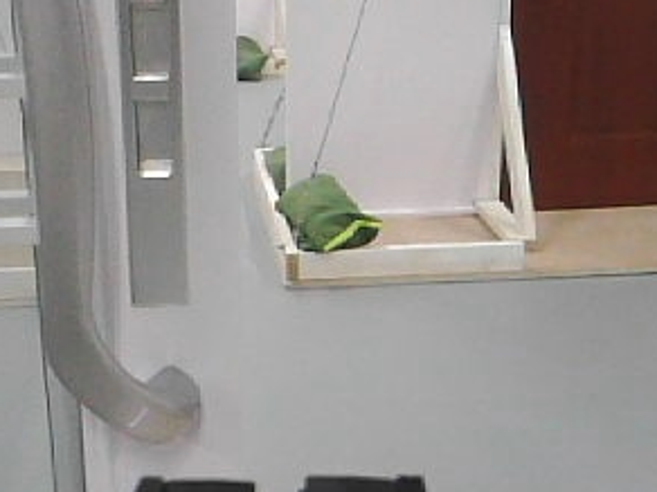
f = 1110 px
- Say the depth of pixel column 66, row 324. Spell it out.
- forty-nine centimetres
- Which of pixel column 66, row 461 or pixel column 462, row 306 is the shorter distance from the camera?
- pixel column 66, row 461
- which is deeper pixel column 410, row 333 or pixel column 149, row 432
- pixel column 410, row 333
